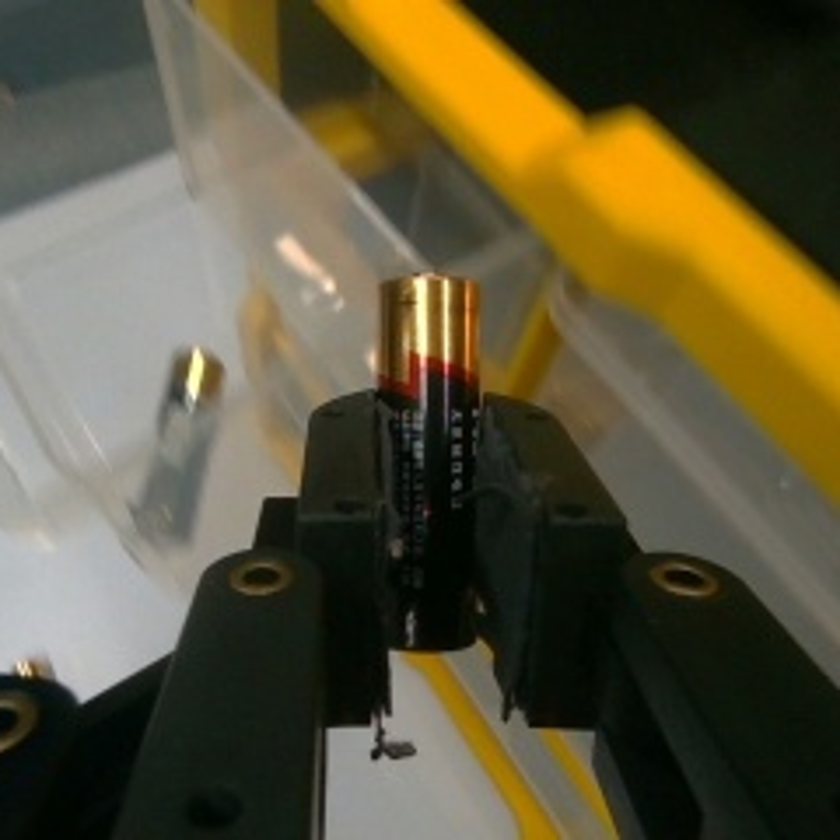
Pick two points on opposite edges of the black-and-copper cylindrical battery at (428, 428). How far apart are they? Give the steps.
Real size ≈ 4.9 cm
Endpoints: (428, 274), (428, 649)
Apparent size = 649 - 274 = 375 px
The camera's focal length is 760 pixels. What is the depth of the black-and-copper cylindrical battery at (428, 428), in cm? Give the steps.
Depth = focal length × real size / apparent size = 760 × 4.9 / 375 = 9.9 cm
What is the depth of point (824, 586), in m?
0.120
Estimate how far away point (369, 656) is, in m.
0.081
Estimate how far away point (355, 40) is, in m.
0.149
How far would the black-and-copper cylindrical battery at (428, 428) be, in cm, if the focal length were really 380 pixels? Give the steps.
Depth = focal length × real size / apparent size = 380 × 4.9 / 375 = 5.0 cm
